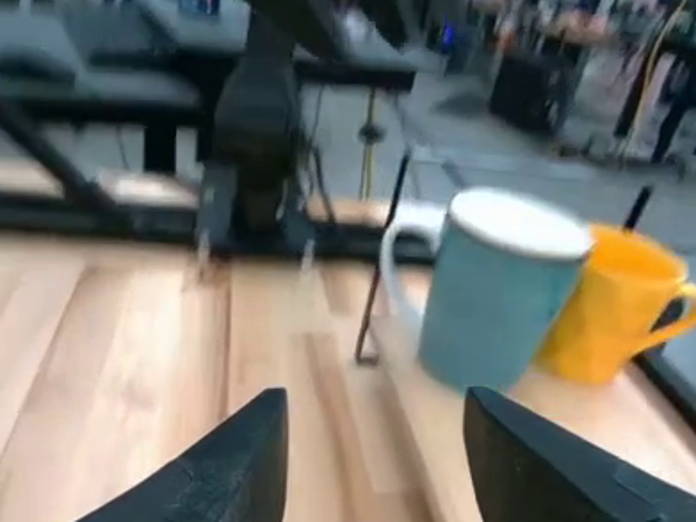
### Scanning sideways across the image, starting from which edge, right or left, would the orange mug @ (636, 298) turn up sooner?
right

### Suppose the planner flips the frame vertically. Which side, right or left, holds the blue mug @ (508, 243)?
right

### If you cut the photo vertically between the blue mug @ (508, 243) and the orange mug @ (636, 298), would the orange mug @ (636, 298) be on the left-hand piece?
no

